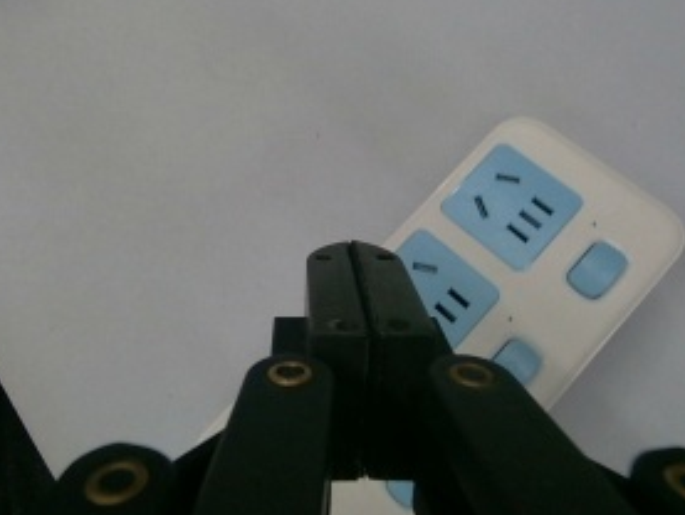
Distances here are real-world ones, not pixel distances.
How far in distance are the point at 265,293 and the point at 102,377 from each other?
7.1 centimetres

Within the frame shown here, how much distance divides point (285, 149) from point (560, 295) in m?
0.119

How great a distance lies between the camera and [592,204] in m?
0.179

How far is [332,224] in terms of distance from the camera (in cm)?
21.3

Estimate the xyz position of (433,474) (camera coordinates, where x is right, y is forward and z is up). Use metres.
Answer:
(0.011, 0.068, -0.027)

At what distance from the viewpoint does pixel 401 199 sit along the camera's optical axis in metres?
0.214

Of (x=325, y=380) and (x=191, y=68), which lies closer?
(x=325, y=380)

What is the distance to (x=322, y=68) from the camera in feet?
0.765

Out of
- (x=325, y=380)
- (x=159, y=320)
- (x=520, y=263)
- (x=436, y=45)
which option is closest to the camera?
(x=325, y=380)

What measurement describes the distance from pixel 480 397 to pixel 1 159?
247 mm

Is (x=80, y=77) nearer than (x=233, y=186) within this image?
No

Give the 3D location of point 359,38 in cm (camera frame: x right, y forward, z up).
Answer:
(0.7, 23.6, 9.7)

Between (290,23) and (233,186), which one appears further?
(290,23)

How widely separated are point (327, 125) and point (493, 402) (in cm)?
17.6

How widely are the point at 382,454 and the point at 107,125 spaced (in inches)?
8.30

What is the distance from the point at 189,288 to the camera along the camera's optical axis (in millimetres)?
209

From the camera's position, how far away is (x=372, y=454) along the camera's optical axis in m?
0.077

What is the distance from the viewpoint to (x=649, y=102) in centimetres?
21.7

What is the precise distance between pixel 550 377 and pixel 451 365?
10.5 cm

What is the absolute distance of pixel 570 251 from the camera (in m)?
0.175

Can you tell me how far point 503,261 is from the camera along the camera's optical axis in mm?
175

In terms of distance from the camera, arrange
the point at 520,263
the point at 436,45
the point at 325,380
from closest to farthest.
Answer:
the point at 325,380 < the point at 520,263 < the point at 436,45

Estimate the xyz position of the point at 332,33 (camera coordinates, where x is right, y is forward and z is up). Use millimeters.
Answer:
(-5, 238, 100)
